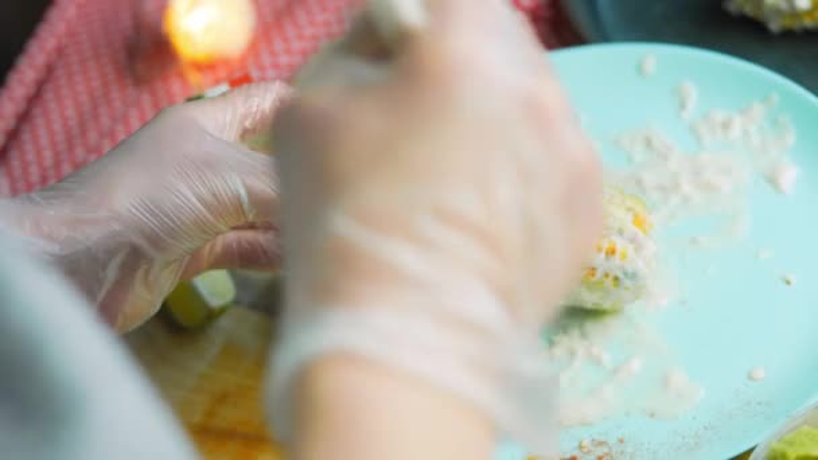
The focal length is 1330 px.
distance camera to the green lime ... 665mm
